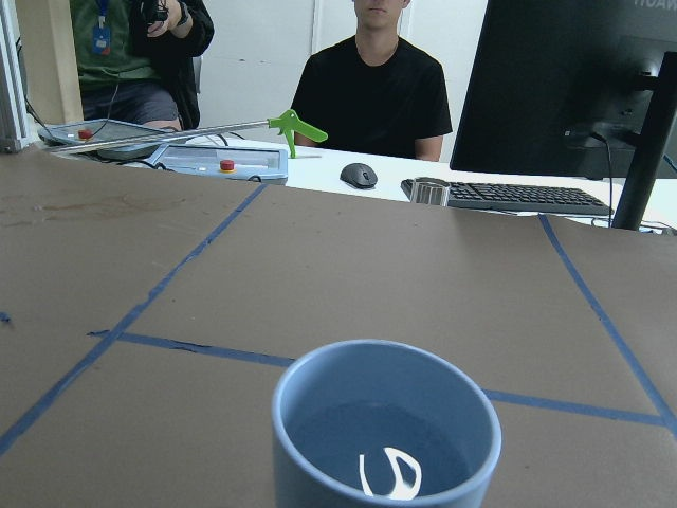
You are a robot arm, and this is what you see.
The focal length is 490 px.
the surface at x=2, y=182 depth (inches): 25
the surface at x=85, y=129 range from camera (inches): 49
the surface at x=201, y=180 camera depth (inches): 28
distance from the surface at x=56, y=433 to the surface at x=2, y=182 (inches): 19
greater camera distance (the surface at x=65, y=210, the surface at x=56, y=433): surface at x=65, y=210
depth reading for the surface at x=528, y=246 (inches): 24
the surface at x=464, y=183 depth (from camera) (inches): 45
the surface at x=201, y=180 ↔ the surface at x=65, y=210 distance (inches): 8
